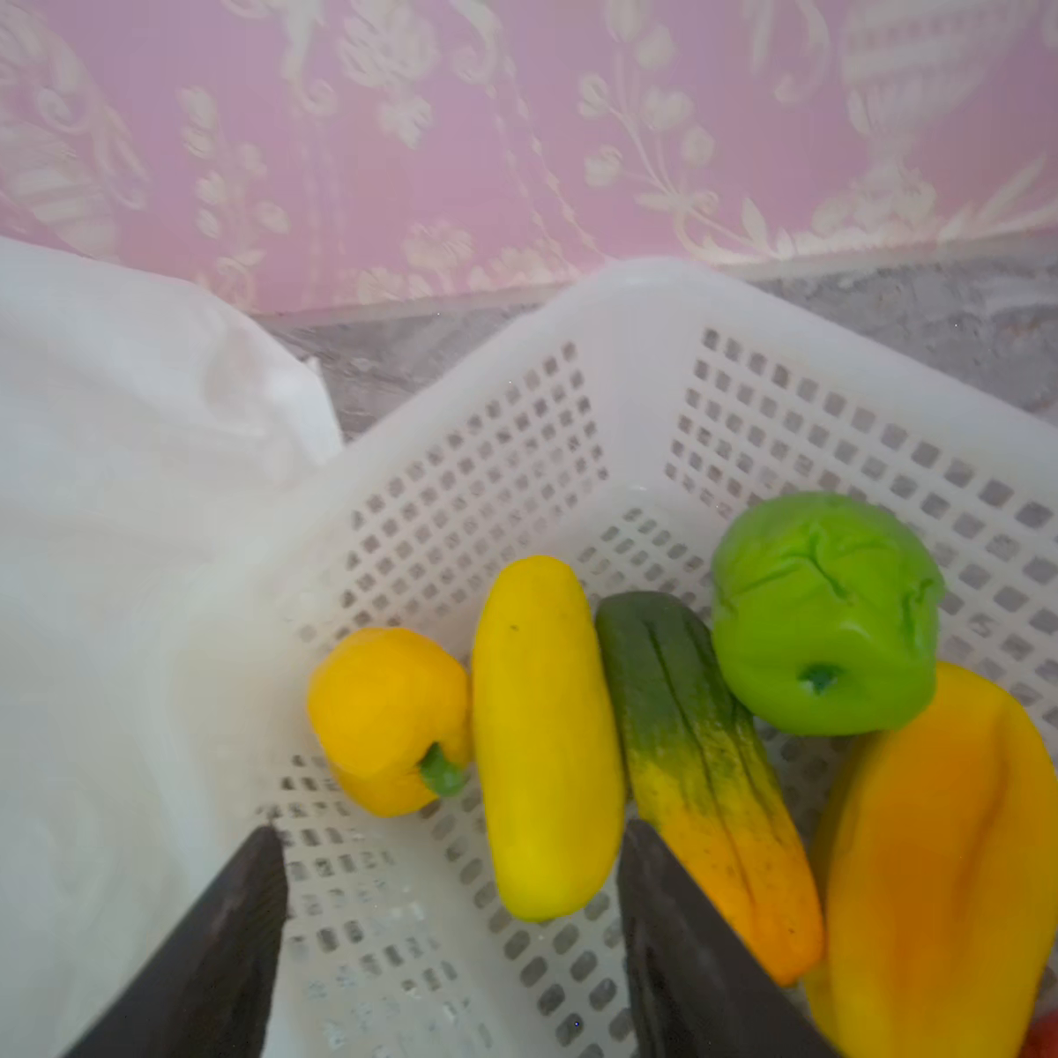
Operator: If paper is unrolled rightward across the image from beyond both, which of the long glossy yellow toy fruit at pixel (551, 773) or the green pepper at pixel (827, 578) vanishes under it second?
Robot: The green pepper
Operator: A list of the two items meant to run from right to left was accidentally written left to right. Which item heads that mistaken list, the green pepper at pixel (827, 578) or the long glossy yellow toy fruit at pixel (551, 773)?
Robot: The long glossy yellow toy fruit
